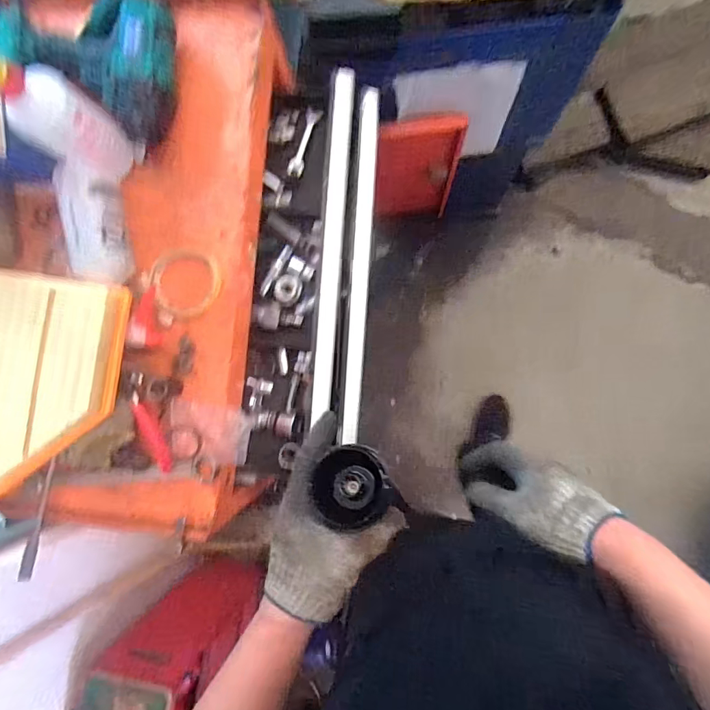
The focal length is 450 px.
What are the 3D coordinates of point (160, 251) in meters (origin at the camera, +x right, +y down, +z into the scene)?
(-0.249, -0.133, 0.570)

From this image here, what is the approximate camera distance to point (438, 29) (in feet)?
2.213

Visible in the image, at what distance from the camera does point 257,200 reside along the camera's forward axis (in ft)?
1.970

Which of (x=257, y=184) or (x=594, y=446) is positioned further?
(x=594, y=446)

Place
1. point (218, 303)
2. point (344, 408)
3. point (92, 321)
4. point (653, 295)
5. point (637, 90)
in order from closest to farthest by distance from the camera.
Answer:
1. point (92, 321)
2. point (218, 303)
3. point (344, 408)
4. point (637, 90)
5. point (653, 295)

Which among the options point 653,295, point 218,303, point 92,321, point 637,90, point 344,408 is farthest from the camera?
point 653,295

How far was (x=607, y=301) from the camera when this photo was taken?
5.028 ft

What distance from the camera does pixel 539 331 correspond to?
5.203 ft

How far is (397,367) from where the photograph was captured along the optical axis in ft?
5.085

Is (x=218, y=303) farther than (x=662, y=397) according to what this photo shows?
No

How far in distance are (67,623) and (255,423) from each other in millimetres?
657

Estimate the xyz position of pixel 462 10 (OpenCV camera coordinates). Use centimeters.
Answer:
(15.8, -50.6, 65.6)

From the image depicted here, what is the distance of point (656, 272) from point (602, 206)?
0.925 feet

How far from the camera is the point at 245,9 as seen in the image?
1.829 ft

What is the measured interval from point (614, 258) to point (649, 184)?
26.0cm

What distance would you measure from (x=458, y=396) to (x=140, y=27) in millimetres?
1329

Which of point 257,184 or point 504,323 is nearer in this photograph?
point 257,184

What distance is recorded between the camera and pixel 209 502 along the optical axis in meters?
0.571

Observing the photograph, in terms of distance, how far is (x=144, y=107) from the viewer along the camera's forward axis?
0.528 metres

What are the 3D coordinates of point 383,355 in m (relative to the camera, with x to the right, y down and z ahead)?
(0.098, 0.001, 1.537)

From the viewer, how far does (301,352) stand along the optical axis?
68.3cm

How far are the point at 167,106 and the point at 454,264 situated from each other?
1090mm

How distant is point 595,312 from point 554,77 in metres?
0.979
